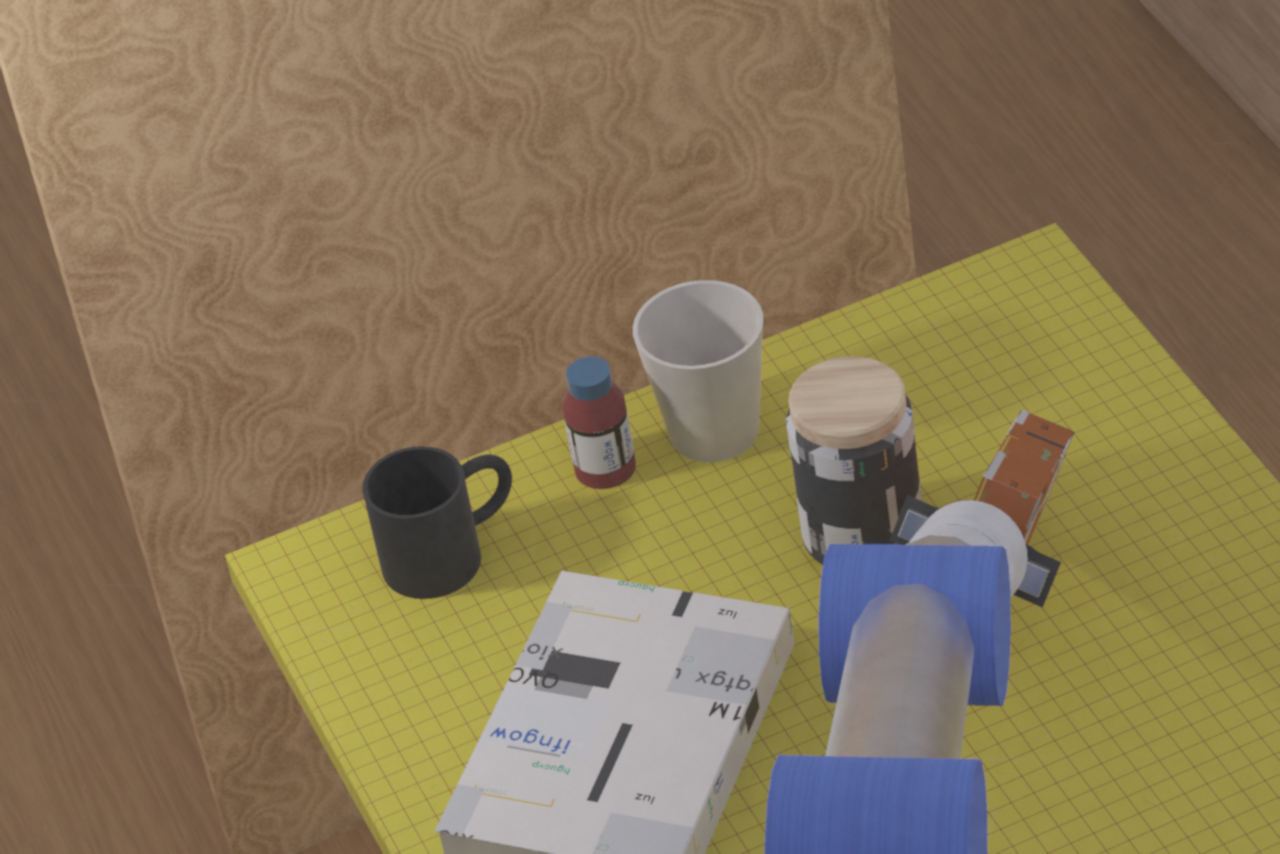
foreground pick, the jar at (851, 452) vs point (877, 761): point (877, 761)
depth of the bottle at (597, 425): 2.87 metres
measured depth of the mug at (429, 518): 2.80 metres
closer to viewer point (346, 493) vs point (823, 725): point (823, 725)
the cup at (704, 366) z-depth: 2.84 metres
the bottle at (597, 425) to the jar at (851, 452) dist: 0.21 metres
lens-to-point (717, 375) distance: 2.85 metres
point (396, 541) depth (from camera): 2.82 metres
